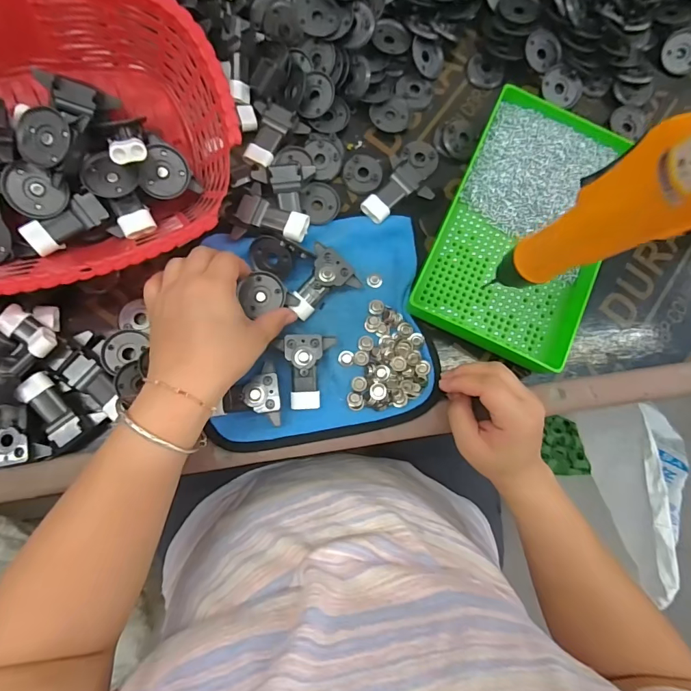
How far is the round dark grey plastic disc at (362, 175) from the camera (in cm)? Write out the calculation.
Endpoints: (362, 154), (362, 195)
Real size: about 4.1 cm
Size in pixels = 195 - 154 = 41 px
Focal length: about 410 px
Distance = focal length * real size / size in pixels = 410 * 4.1 / 41 = 41.0 cm
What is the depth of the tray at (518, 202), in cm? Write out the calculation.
Endpoints: (580, 116), (477, 347)
Real size: about 23.8 cm
Size in pixels = sqrt((580 - 477)^2 + (347 - 116)^2) = 253 px
Distance = focal length * real size / size in pixels = 410 * 23.8 / 253 = 38.6 cm
